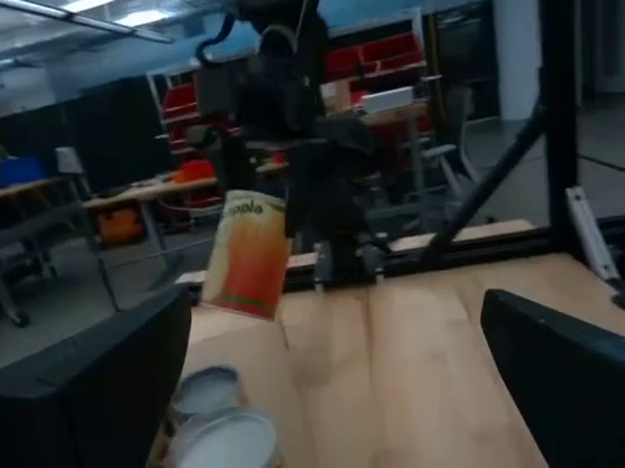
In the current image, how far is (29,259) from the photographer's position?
3.44 m

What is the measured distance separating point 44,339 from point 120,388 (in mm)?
3257

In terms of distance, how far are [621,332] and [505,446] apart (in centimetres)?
23.3

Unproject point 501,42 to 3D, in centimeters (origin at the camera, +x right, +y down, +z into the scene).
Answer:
(211.4, -214.4, 470.4)

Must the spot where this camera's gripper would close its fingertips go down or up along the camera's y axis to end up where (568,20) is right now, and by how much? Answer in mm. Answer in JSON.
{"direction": "up", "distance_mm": 320}

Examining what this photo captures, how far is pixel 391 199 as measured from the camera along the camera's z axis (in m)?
3.01

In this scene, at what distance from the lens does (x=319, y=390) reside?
1.627ft

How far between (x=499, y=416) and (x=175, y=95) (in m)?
3.62

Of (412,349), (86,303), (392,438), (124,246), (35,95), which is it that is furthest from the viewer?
(35,95)

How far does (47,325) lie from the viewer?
297.0 centimetres

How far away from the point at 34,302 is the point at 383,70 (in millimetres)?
3490

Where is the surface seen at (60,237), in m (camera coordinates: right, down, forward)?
(-2.142, 0.028, 3.540)

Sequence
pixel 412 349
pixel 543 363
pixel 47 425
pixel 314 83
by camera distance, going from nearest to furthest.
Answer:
pixel 47 425 → pixel 543 363 → pixel 314 83 → pixel 412 349

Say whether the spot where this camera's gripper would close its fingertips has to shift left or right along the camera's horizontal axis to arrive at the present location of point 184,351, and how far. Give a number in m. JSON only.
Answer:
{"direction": "left", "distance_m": 0.040}

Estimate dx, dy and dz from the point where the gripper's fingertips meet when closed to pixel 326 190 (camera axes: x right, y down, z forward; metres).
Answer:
(0.003, -0.059, 0.269)

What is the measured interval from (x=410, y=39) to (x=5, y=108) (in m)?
4.42

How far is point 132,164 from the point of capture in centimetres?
361.0

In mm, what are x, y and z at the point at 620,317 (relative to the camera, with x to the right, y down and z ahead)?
(380, 104, 517)

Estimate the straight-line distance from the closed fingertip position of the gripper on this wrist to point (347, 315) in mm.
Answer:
556

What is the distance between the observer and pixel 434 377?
48.1 centimetres

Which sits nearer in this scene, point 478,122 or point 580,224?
point 580,224

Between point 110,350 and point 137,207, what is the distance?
12.568 ft

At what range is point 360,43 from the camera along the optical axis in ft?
11.45

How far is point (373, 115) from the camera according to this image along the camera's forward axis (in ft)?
8.00

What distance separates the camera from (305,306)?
70.9 centimetres

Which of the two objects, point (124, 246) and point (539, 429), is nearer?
point (539, 429)

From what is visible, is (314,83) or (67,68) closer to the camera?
(314,83)
